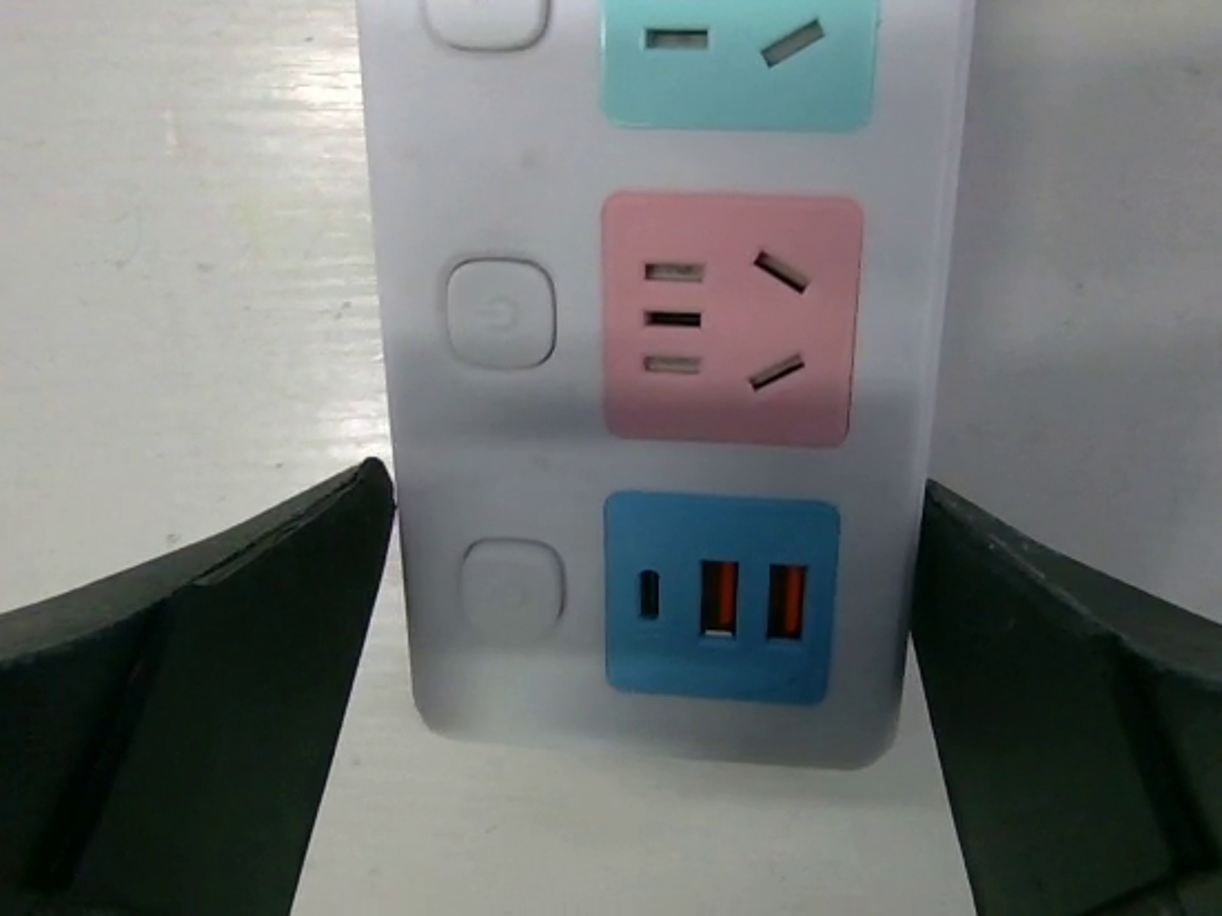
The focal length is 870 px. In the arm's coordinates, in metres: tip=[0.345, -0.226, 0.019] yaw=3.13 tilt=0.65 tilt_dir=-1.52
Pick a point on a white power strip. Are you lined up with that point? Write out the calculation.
White power strip: at (668, 74)
Going straight down, the gripper lands at: (643, 492)
Offset right in the picture ≈ 0.006 m
Offset up in the picture ≈ 0.064 m
Picture right, in the arm's axes = (cos(yaw), sin(yaw)) = (cos(3.13), sin(3.13)) = (-1.000, 0.012)
Picture up, in the arm's axes = (-sin(yaw), cos(yaw)) = (-0.012, -1.000)
Move = offset right · picture right + offset up · picture up = 0.006 · (-1.000, 0.012) + 0.064 · (-0.012, -1.000) = (-0.007, -0.064) m
Goal = tip + move = (0.345, -0.226) + (-0.007, -0.064) = (0.338, -0.290) m
Length of the move = √((-0.007)² + (-0.064)²) = 0.064 m
Lined up (within 0.02 m)? 0.064 ≥ 0.02, so no
